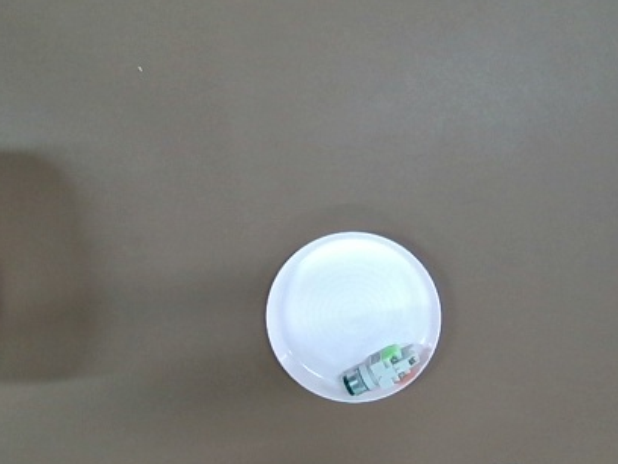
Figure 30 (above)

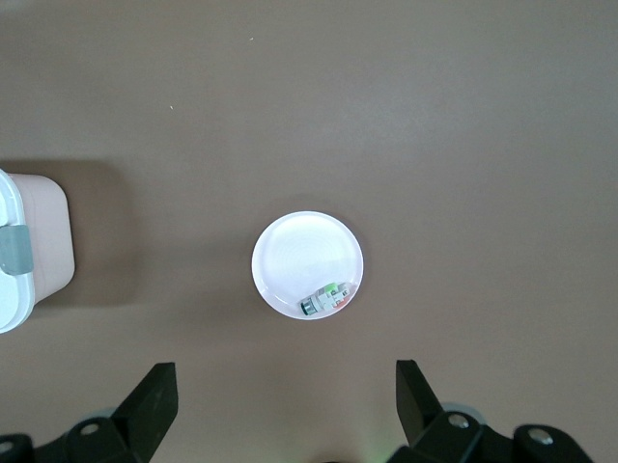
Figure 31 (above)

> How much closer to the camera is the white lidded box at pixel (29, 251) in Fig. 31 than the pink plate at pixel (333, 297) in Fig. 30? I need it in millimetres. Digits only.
134
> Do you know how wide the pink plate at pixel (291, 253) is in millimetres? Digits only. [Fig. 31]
187
